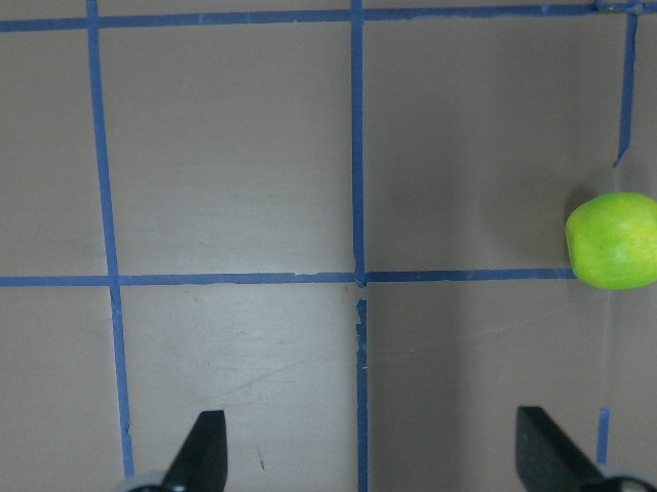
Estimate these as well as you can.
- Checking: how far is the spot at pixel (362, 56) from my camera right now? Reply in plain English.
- The photo places the spot at pixel (362, 56) at a depth of 427 millimeters.
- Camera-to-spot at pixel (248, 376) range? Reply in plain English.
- In this image, the depth of the spot at pixel (248, 376) is roughly 472 millimeters.
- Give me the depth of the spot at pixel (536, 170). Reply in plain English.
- As far as I can tell, the spot at pixel (536, 170) is 438 millimeters from the camera.
